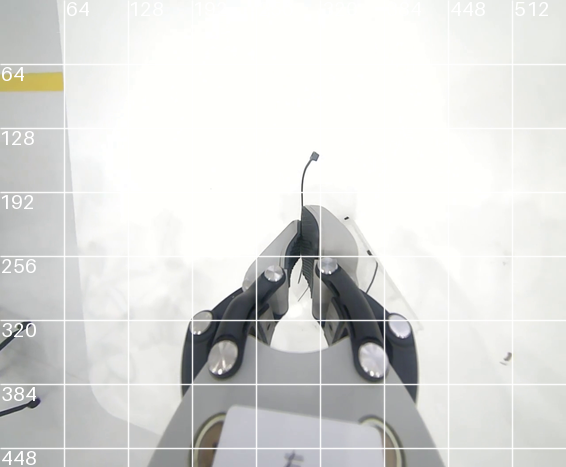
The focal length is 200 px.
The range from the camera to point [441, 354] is 6.7 inches.
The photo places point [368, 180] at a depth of 6.6 inches.
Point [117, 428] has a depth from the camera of 11.2 inches.
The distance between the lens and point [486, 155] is 5.8 inches.
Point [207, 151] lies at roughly 8.0 inches from the camera.
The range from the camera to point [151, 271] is 9.3 inches.
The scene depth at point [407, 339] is 2.5 inches.
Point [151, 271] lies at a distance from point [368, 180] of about 10.5 inches.
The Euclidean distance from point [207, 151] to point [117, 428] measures 16.5 inches.
